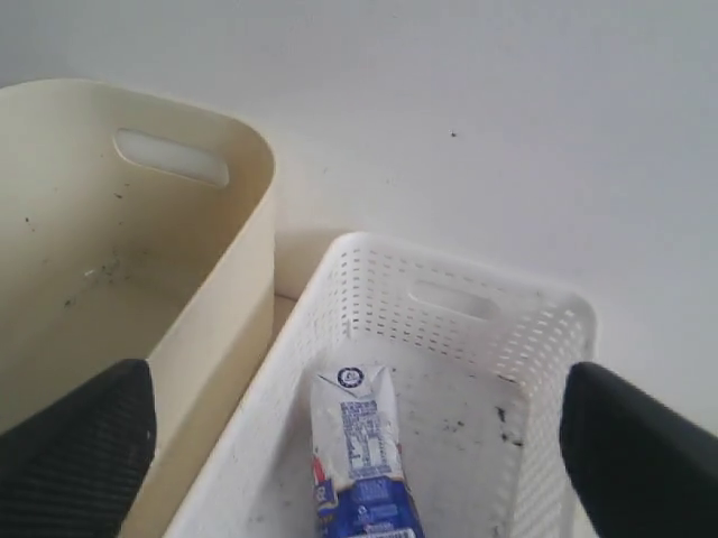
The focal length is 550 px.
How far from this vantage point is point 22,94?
303mm

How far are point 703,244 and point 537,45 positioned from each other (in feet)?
0.394

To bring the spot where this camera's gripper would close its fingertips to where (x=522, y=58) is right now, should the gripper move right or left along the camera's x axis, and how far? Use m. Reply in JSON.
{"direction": "right", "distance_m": 0.063}

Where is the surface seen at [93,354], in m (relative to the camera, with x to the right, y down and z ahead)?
(-0.166, 0.068, 0.353)

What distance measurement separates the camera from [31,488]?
77 mm

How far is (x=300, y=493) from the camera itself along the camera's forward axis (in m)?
0.298

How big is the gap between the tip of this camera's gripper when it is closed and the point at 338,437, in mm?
165

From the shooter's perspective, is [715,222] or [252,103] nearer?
[715,222]

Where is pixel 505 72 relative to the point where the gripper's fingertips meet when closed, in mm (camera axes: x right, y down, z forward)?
(58, -104, 104)

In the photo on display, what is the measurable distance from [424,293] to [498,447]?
0.097 metres

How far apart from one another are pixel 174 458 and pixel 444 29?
223 mm

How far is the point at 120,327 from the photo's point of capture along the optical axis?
1.206ft

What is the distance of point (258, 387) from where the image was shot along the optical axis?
0.248 meters

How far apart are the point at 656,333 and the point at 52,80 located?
0.354 m

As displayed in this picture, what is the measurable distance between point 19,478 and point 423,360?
0.297 metres

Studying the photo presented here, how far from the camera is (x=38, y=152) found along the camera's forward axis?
1.066ft

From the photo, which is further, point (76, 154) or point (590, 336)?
point (76, 154)

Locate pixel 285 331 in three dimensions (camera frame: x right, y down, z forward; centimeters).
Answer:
(-3.4, 4.1, 26.6)

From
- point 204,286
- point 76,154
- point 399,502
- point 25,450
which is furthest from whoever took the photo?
point 76,154

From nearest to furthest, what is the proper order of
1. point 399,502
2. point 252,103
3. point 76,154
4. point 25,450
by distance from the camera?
point 25,450, point 399,502, point 252,103, point 76,154

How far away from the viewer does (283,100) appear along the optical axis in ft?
0.903

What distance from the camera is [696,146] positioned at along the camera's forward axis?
0.717 feet

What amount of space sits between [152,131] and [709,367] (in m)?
0.332

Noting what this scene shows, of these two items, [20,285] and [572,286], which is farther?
[20,285]

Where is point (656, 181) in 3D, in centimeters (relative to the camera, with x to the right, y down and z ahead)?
(12.6, -2.8, 23.5)

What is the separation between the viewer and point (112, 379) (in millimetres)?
103

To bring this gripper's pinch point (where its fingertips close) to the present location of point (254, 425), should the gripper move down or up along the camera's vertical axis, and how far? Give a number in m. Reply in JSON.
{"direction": "down", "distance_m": 0.047}
